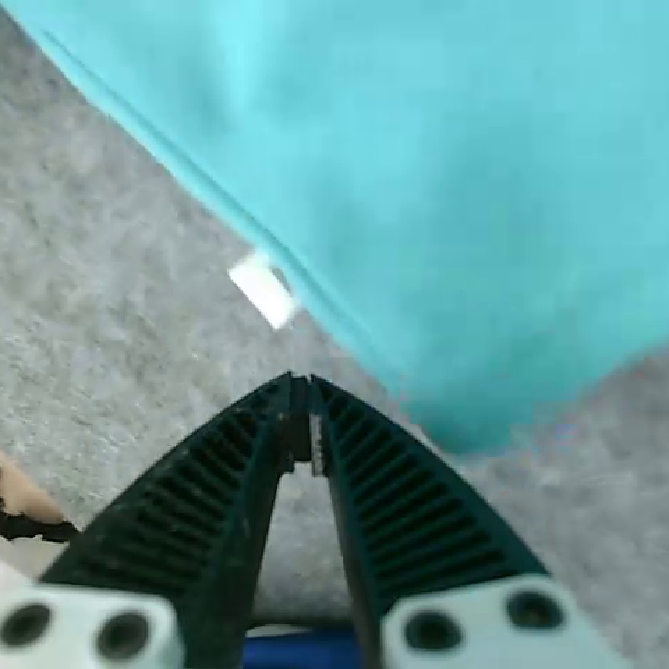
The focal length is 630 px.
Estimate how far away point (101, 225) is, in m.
0.153
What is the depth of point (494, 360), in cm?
14.4
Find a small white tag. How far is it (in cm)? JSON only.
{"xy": [261, 291], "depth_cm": 15.2}
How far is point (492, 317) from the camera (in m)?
0.138
